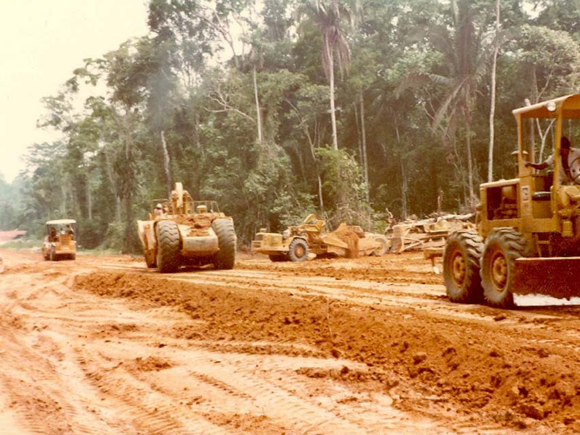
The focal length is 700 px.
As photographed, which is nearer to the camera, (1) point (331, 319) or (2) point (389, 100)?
(1) point (331, 319)

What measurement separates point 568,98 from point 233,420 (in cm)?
626

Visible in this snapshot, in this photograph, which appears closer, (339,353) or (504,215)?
(339,353)

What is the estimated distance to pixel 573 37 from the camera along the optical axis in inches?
1260

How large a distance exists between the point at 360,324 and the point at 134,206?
131ft

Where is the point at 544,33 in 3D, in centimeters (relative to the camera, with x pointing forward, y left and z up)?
(2978, -1074, 777)

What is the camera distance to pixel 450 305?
10.3m

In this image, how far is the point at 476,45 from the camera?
31.3 meters

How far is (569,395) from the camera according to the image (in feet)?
17.1

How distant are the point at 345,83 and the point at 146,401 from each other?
3541 cm

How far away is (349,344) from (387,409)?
2401mm

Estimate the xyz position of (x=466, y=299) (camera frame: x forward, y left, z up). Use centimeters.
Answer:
(1041, -260, -121)

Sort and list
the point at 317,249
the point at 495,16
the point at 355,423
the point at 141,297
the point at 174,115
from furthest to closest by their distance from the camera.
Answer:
the point at 174,115, the point at 495,16, the point at 317,249, the point at 141,297, the point at 355,423

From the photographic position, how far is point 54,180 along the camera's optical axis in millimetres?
72005

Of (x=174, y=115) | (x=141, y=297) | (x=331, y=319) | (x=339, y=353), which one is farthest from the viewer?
(x=174, y=115)

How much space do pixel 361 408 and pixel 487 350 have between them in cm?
172

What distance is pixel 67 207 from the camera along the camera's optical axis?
69697 mm

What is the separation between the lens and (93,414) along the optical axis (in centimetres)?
575

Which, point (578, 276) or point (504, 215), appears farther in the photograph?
point (504, 215)

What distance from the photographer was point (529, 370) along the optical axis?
5.80m

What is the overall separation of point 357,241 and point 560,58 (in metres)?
13.3

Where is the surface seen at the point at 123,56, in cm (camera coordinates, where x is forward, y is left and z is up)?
(4088, 967, 938)

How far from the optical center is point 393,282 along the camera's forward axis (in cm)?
1443
